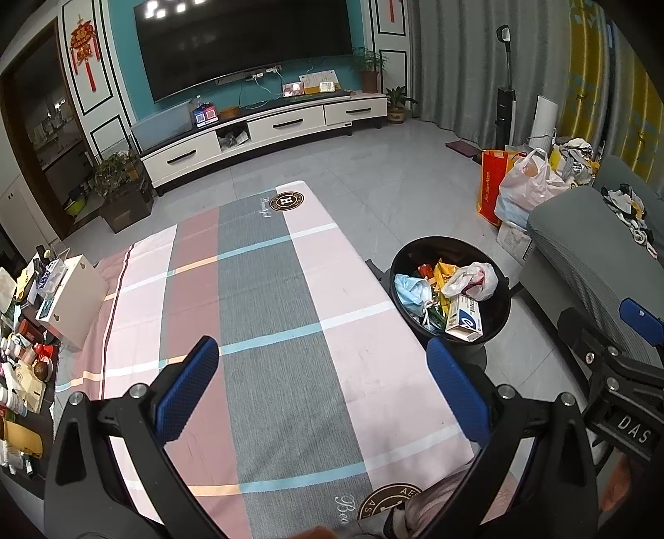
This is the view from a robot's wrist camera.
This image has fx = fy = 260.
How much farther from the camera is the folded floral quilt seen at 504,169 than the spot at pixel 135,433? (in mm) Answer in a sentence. There isn't a folded floral quilt in this view.
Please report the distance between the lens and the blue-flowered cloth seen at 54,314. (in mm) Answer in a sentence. I don't see the blue-flowered cloth anywhere in the frame.
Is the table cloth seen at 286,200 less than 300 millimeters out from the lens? No.
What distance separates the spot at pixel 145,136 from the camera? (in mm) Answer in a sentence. The estimated depth of the spot at pixel 145,136 from the camera is 1365 millimeters.
